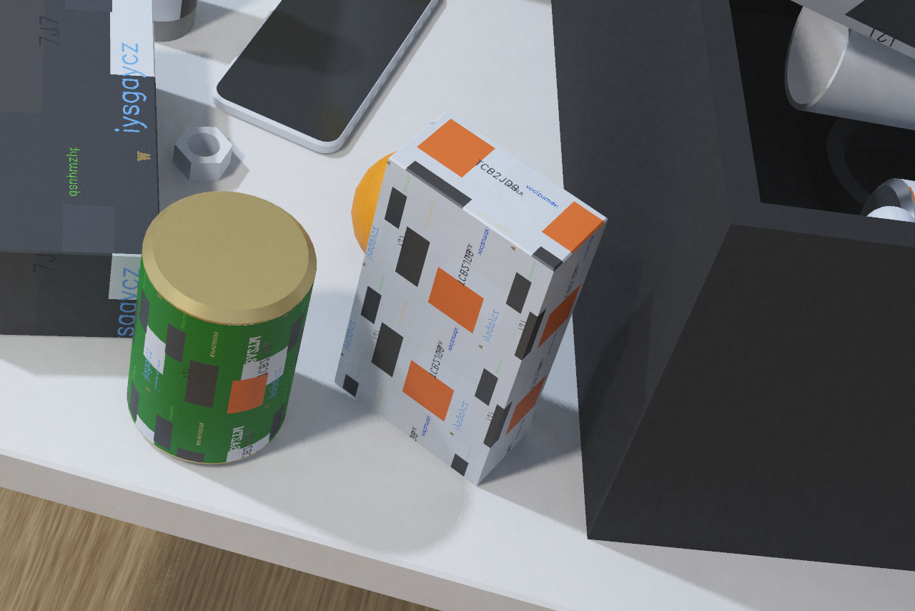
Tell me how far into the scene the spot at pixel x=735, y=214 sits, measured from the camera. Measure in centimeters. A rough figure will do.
Around 72cm.
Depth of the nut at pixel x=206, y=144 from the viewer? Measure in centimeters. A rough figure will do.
I'd say 98cm.
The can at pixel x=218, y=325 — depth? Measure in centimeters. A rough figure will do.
It's about 78cm away.
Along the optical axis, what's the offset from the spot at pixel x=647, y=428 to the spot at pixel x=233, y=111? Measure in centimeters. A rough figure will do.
The spot at pixel x=233, y=111 is farther by 19cm.
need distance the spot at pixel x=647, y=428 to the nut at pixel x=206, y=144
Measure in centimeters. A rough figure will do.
Around 30cm, point to point.
